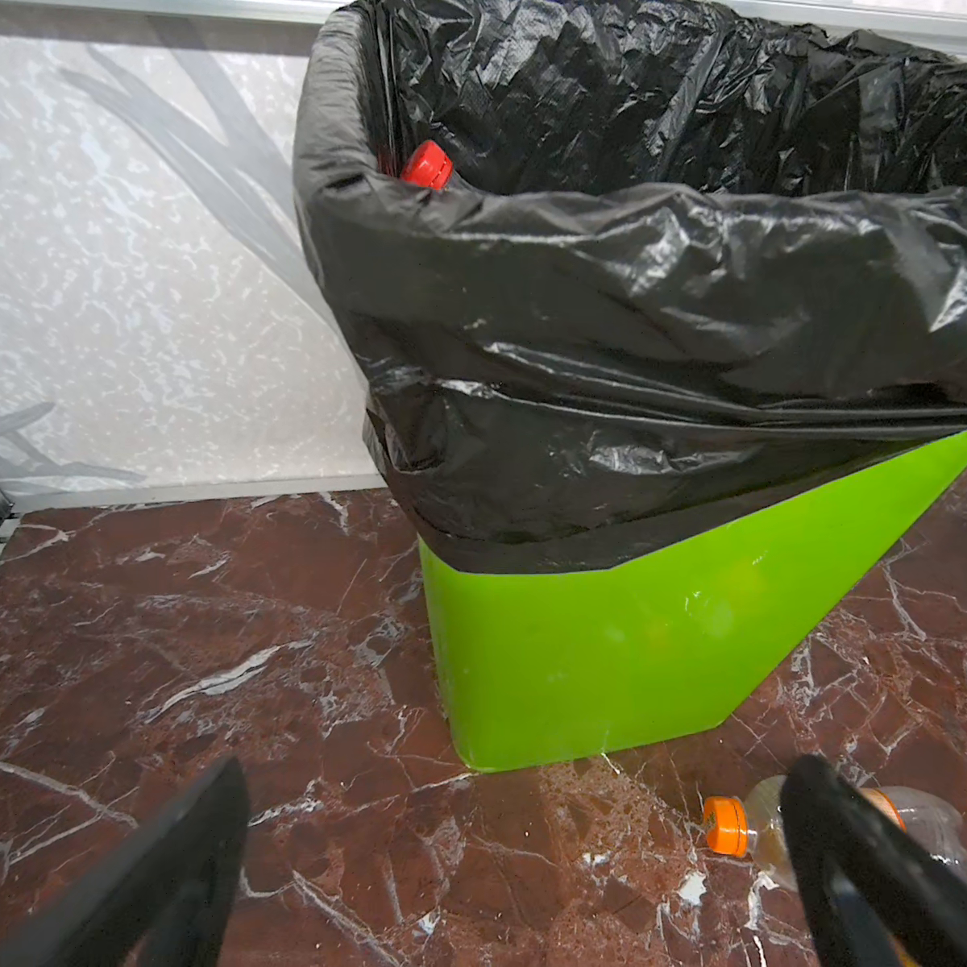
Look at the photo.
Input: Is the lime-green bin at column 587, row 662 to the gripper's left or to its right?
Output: right
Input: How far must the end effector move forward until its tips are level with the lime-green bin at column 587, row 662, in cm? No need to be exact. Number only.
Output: 16
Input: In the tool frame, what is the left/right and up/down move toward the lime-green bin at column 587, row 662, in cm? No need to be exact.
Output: right 4, then down 13
